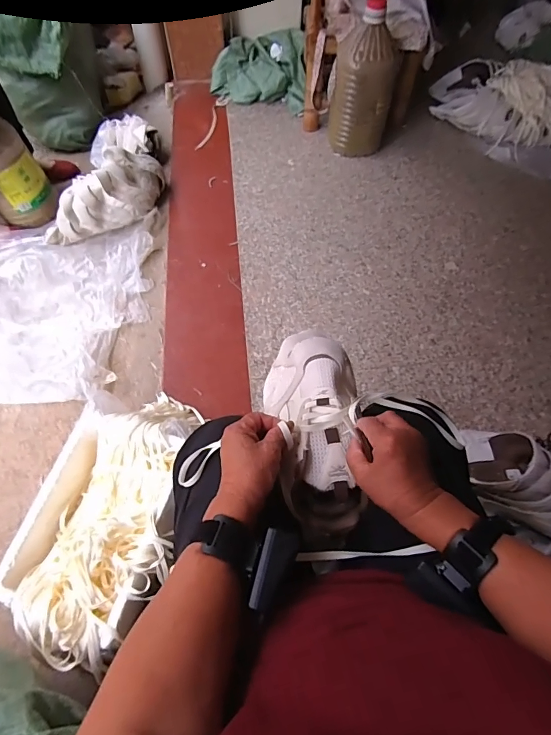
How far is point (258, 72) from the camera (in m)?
1.524
